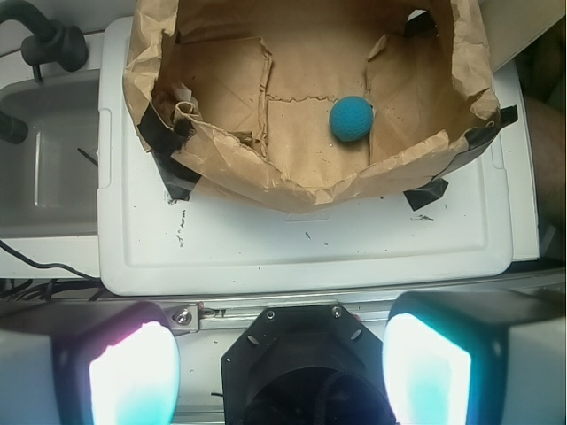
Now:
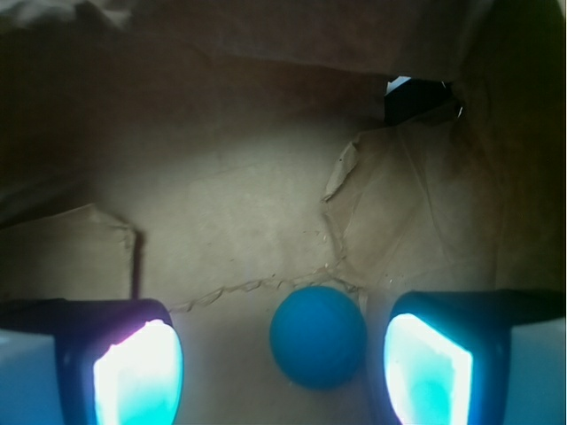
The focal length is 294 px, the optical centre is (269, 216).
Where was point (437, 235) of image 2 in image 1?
[416, 94]
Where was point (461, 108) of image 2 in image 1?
[438, 32]
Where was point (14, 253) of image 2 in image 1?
[204, 57]
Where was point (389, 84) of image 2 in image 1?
[409, 15]
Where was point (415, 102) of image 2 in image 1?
[419, 26]
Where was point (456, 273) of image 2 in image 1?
[421, 113]
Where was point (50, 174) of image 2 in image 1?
[235, 21]
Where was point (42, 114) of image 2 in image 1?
out of view
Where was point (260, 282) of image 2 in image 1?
[326, 97]
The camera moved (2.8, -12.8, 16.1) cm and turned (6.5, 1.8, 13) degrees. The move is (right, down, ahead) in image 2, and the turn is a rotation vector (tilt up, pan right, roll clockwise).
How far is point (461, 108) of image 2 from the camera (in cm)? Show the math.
Same point in image 1: (438, 32)
Lens distortion: too large to triangulate
Depth ≈ 12.3 cm
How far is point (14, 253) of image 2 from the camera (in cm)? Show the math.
Same point in image 1: (204, 57)
Lens distortion: too large to triangulate
Depth ≈ 14.3 cm
